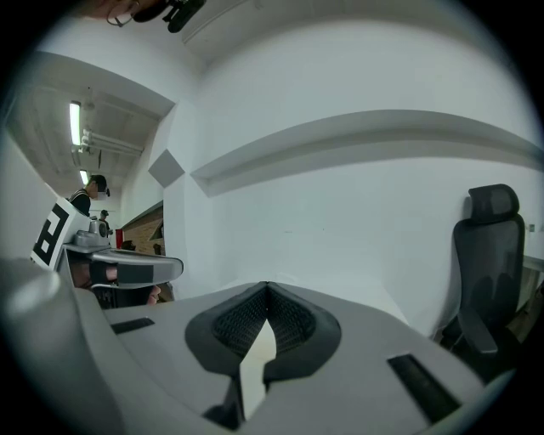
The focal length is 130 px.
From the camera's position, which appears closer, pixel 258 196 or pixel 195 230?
pixel 258 196

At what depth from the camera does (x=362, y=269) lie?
0.472 m

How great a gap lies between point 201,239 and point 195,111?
1029mm

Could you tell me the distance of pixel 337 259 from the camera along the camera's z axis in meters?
0.522

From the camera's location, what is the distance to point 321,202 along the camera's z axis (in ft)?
1.847

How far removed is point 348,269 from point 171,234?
1129 millimetres

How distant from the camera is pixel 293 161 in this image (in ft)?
2.050

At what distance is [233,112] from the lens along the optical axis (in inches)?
24.10

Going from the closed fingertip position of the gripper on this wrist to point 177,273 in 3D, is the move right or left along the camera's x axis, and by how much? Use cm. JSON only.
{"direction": "left", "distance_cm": 11.4}

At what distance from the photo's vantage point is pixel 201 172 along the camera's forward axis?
0.781 m

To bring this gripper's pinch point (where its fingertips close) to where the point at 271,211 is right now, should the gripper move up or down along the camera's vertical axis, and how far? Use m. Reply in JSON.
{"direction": "up", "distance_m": 0.089}

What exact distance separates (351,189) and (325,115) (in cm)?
32.7

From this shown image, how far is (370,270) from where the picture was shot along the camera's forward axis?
457 millimetres

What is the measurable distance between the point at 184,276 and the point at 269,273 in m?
0.567

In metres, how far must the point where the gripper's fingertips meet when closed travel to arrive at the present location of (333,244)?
0.517

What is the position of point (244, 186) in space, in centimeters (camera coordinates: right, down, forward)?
(-16.2, -18.9, 74.9)

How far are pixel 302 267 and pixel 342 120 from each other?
680mm

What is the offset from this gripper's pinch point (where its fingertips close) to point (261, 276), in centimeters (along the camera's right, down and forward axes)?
(-4.9, 27.7, 57.6)

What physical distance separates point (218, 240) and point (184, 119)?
0.934 meters

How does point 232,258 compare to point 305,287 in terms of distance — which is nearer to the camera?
point 305,287

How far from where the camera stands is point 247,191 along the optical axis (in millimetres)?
739

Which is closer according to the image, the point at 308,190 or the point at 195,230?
the point at 308,190

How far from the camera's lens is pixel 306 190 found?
59.5 centimetres

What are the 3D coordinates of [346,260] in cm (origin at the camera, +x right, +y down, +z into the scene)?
(33.1, 18.8, 50.5)

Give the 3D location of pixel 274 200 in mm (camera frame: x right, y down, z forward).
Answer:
(19, -93, 663)
